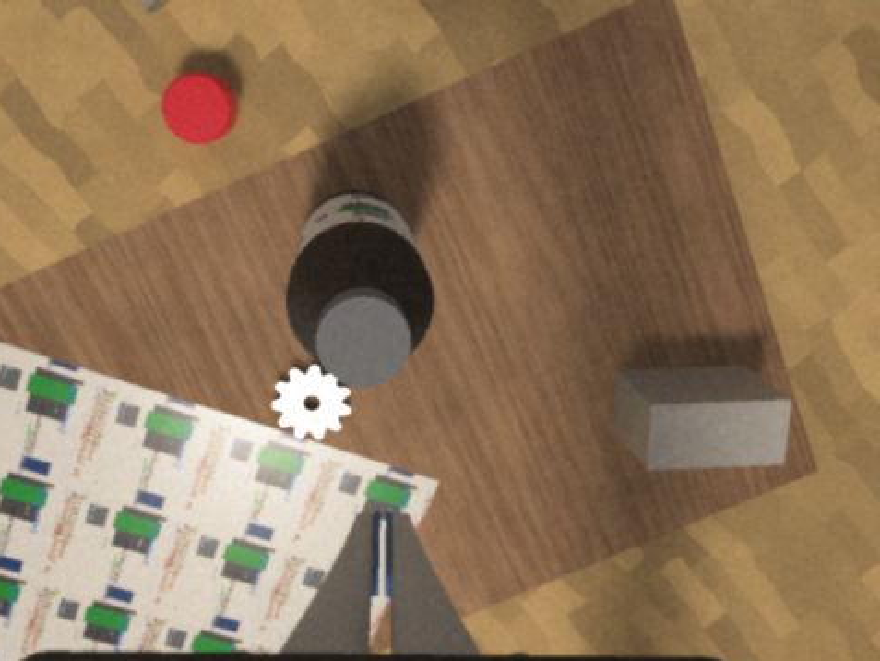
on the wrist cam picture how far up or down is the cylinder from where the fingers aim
3.0 inches up relative to the gripper axis.
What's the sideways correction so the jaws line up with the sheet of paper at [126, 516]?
It comes to 5.7 inches left.
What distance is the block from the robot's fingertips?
It's 11.7 inches.
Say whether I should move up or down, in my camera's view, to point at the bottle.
I'd say up.
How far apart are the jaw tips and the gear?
11.6 inches in a straight line.
